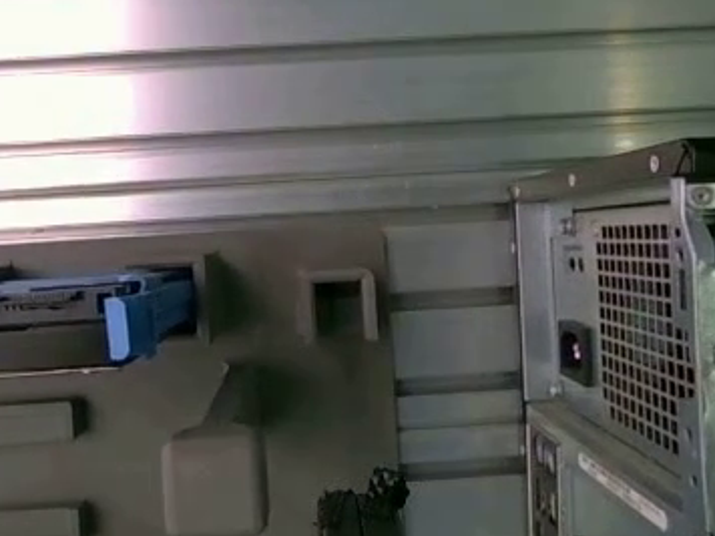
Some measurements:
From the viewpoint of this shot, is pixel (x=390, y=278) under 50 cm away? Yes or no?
yes

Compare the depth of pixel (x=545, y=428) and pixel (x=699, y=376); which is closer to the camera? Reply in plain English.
Looking at pixel (x=545, y=428) and pixel (x=699, y=376), what sits nearer the lens is pixel (x=699, y=376).

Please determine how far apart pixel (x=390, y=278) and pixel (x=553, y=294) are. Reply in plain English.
The segment joining pixel (x=390, y=278) and pixel (x=553, y=294) has a length of 7.3 cm.

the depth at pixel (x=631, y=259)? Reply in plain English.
Pixel (x=631, y=259) is at a depth of 28.1 cm.

